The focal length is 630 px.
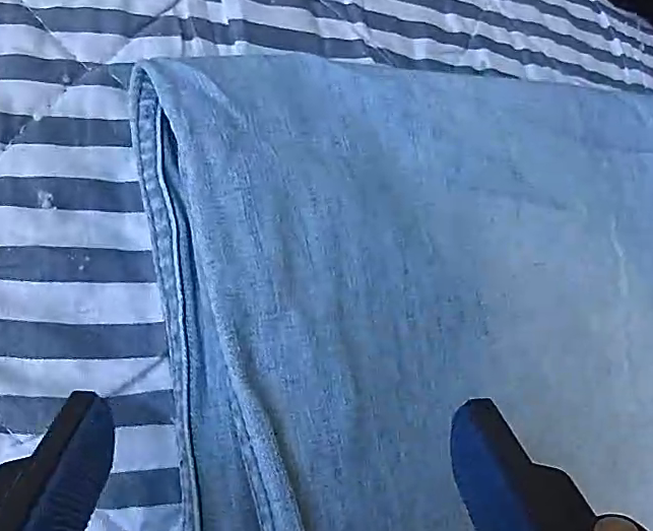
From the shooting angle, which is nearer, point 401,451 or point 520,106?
point 401,451

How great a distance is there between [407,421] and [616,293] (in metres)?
0.138

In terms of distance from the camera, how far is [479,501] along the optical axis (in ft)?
0.331

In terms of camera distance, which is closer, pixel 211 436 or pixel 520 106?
pixel 211 436

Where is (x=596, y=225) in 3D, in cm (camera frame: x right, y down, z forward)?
(12.9, -1.8, 27.8)

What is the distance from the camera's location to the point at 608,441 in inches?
9.49

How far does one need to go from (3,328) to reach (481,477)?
0.139 metres

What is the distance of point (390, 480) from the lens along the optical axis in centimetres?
18.5

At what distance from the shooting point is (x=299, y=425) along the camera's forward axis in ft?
0.572

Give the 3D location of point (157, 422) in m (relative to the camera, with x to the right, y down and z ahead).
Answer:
(-0.050, 0.048, 0.179)

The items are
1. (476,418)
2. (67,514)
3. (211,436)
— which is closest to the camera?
(67,514)

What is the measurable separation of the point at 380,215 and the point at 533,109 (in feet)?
0.371

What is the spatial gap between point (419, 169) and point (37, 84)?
0.464ft

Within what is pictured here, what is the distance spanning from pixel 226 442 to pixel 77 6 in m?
0.163

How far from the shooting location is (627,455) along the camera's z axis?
0.244 meters

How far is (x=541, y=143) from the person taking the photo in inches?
10.68

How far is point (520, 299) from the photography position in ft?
0.783

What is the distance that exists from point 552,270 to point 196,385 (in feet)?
0.521

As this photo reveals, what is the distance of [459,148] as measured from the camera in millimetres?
243

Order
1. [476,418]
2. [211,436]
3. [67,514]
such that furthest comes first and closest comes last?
[211,436]
[476,418]
[67,514]

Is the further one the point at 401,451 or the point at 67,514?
the point at 401,451

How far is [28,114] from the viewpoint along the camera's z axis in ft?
0.613

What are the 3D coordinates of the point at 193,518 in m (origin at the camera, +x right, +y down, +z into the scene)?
(-0.035, 0.069, 0.158)
